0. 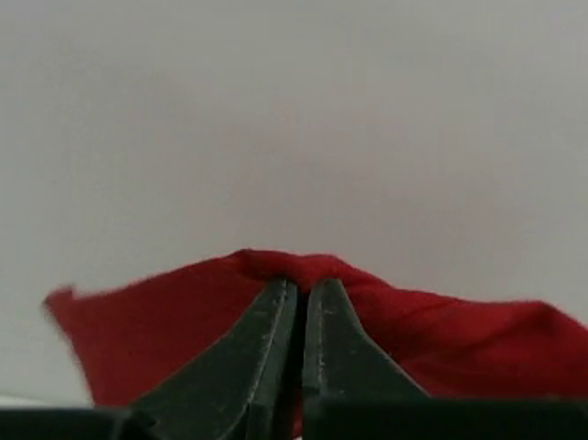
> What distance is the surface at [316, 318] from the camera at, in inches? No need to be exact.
about 5 in
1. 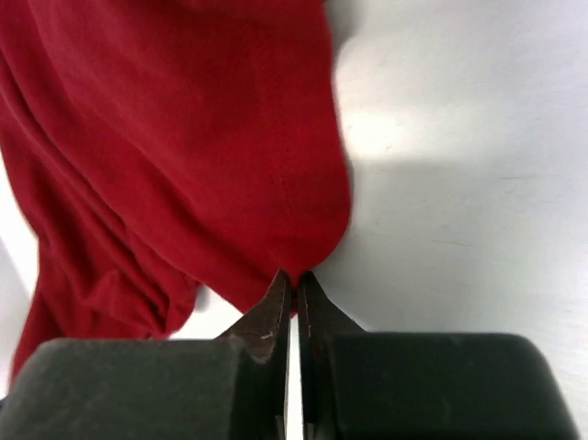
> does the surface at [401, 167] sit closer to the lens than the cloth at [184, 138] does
yes
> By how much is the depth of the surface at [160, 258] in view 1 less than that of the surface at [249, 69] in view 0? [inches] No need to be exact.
19 in
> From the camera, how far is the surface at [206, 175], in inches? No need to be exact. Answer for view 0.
about 28 in
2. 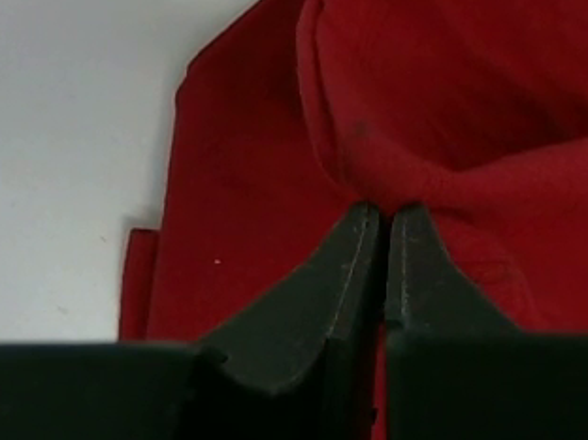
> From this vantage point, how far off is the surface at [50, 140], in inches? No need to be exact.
about 10 in
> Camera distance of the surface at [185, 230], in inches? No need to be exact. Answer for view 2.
about 10 in
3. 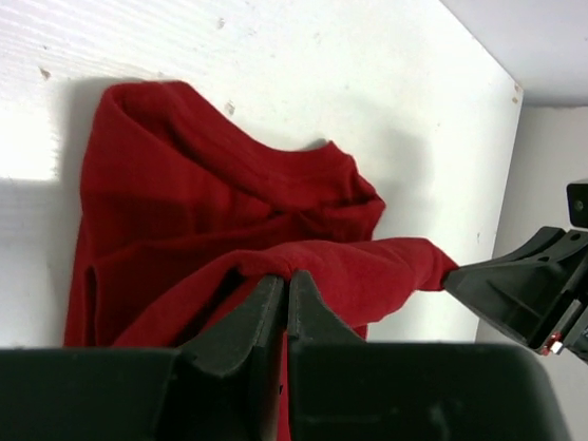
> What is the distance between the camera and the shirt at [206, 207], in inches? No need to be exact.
about 9 in
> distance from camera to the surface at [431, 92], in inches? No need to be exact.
about 18 in
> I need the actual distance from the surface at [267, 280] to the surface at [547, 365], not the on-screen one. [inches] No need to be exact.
about 33 in
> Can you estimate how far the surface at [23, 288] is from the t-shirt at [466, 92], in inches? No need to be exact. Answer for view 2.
about 7 in
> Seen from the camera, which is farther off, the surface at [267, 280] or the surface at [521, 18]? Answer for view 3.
the surface at [521, 18]
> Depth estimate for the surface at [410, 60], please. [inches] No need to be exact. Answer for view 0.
about 27 in
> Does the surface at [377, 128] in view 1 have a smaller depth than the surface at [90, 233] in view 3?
yes
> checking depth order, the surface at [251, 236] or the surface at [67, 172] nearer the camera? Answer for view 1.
the surface at [251, 236]
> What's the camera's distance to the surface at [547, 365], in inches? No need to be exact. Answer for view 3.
about 30 in
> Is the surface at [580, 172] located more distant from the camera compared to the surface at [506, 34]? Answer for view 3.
yes
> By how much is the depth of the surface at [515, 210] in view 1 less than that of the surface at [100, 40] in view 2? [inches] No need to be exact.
6 in
